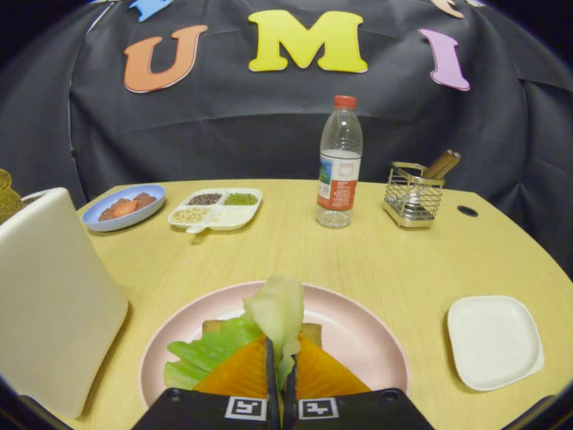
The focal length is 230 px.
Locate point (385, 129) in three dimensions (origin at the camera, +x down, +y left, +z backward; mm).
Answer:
(-318, -309, -654)

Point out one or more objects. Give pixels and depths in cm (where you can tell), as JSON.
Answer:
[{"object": "white tray", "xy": [495, 341]}, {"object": "pink plate", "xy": [357, 330], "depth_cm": 17.9}, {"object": "bread", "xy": [312, 332]}, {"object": "white toaster", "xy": [37, 301]}, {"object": "leafy greens", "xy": [277, 316]}]

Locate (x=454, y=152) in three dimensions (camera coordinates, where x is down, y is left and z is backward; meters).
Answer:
(-0.109, -0.236, -0.258)

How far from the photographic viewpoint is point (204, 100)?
24.09 inches

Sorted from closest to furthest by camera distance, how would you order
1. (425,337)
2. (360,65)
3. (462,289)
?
1. (425,337)
2. (462,289)
3. (360,65)

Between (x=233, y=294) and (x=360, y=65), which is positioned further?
(x=360, y=65)

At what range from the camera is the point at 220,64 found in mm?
561

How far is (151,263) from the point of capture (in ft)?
0.925

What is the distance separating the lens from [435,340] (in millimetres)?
171

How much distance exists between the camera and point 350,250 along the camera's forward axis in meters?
0.332

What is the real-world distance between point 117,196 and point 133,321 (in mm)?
421

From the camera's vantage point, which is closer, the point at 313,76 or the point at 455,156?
the point at 455,156

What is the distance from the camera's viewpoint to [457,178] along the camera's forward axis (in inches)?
27.81

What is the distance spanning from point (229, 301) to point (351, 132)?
0.298 m

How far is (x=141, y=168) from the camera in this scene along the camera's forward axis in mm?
678

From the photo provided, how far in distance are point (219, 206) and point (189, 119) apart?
1.429 ft

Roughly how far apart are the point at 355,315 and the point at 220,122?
68.3 centimetres

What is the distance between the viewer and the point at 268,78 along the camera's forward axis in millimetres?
594
